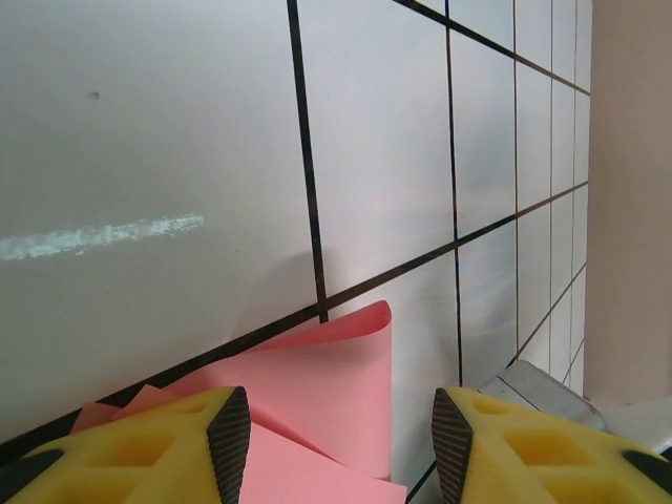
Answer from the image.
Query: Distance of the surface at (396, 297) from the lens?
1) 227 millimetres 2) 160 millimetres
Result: 2
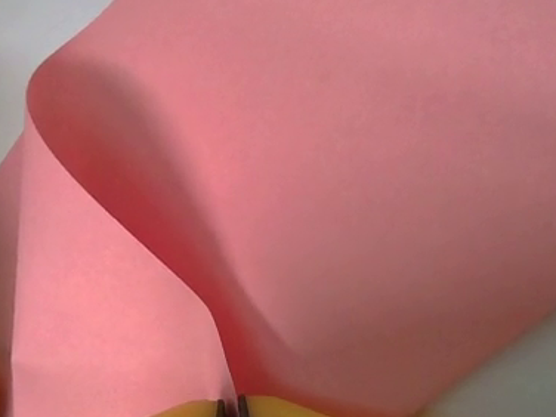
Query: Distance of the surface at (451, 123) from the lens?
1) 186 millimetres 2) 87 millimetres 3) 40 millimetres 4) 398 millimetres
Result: 2
